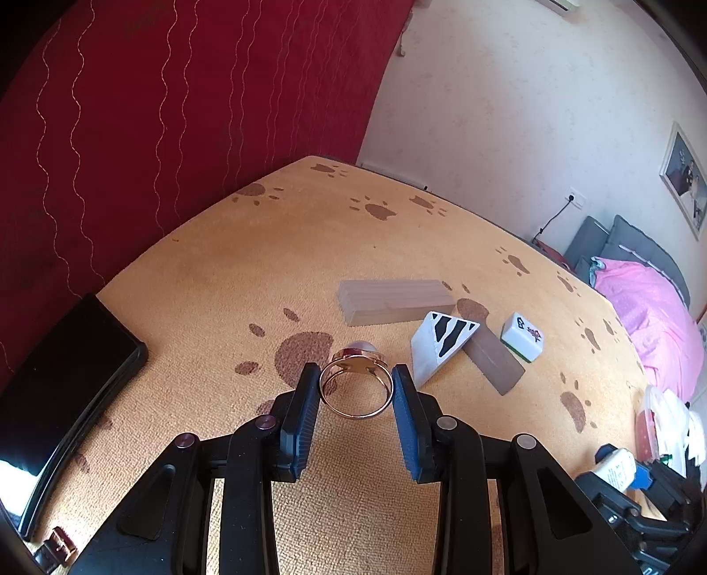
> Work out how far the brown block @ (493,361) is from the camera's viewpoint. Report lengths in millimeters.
I'd say 171 millimeters.
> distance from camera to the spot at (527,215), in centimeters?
Maybe 139.4 centimeters.
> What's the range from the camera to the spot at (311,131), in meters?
It's about 0.471 meters away.
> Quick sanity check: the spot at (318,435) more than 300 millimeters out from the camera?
Nope.
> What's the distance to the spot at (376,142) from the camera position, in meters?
It's roughly 1.368 meters from the lens.
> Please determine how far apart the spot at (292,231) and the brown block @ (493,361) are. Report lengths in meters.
Somewhere around 0.198 meters.
